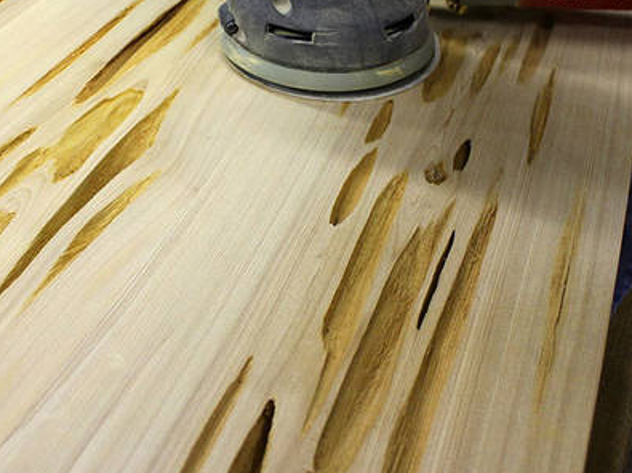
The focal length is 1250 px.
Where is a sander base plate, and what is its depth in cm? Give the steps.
Position in the image: (335, 80)
Edge pixels: (234, 69), (428, 75)
Size in the image = √((428 - 234)² + (75 - 69)²) = 194 px
True size ≈ 11.3 cm
Distance = focal length · true size / size in the image = 1250 · 11.3 / 194 = 72.8 cm
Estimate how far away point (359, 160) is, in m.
0.675
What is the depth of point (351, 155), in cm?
67.8
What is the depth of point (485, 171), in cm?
66.6
